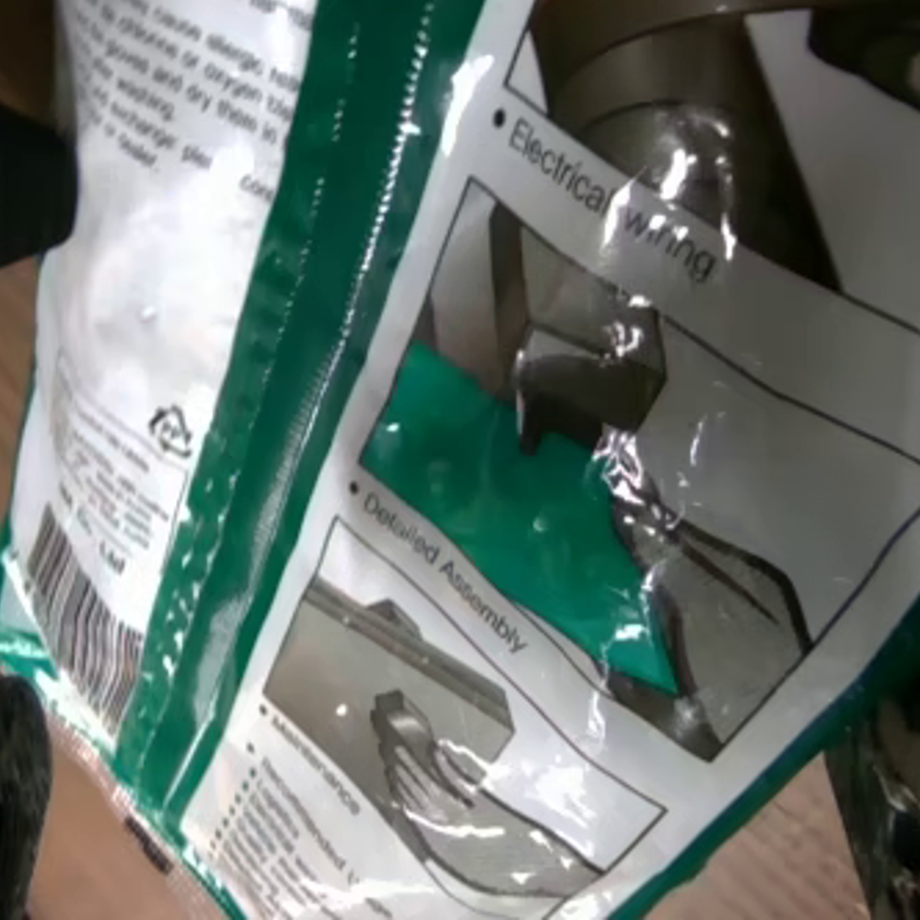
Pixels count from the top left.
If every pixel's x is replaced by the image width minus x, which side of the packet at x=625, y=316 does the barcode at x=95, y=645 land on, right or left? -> right
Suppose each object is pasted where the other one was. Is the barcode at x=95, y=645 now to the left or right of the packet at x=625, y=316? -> right
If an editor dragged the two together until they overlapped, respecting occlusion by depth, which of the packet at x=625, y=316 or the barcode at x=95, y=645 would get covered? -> the barcode
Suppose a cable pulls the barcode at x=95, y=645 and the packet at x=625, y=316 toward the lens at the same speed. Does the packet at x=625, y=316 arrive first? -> yes
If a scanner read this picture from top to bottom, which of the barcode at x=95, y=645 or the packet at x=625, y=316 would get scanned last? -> the barcode
